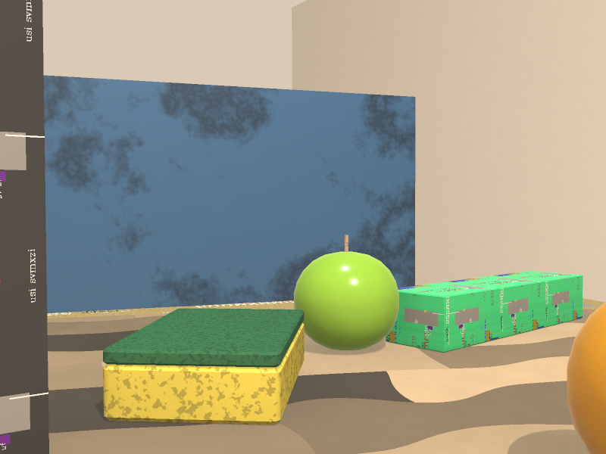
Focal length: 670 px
[request] So how far is the sponge located at x=206, y=367 from pixel x=17, y=359? Round it.
[reply] 8 centimeters.
[request] What's the distance from my viewpoint to pixel x=38, y=314? Round it.
[reply] 20 centimeters.
[request] Report the depth difference of the box located at x=484, y=309 with respect to pixel x=169, y=385. Round it.
[reply] 15 centimeters.
[request] How far into the scene is the sponge located at x=206, y=367, counting from the camera? Round it.
[reply] 26 centimeters.
[request] Say which is nearer to the lens: pixel x=52, y=296 or pixel x=166, y=419.
[reply] Pixel x=166, y=419.
